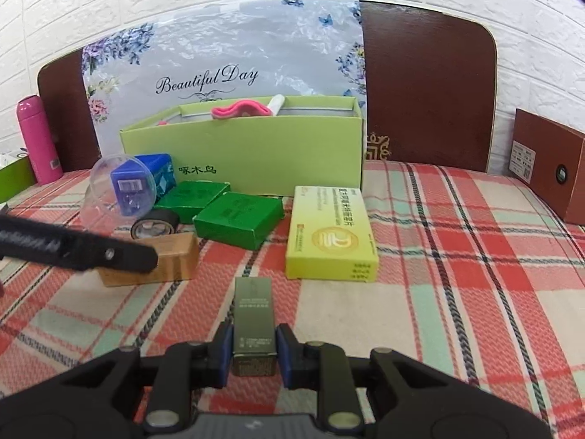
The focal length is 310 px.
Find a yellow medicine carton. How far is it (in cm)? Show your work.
Location: (331, 241)
Edges: (289, 232), (372, 235)
Size in pixels = sqrt((372 - 289)**2 + (235 - 232)**2) = 83 px
True size ~ 6.6 cm
Depth = focal length * true size / size in pixels = 310 * 6.6 / 83 = 24.7 cm
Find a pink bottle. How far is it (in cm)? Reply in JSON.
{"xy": [31, 113], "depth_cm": 46.0}
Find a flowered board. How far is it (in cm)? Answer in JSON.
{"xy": [257, 47], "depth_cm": 37.9}
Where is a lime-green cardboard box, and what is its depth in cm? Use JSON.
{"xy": [313, 143], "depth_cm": 28.7}
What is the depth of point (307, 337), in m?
0.18
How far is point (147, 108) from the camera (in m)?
0.47
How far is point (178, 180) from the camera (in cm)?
35.5
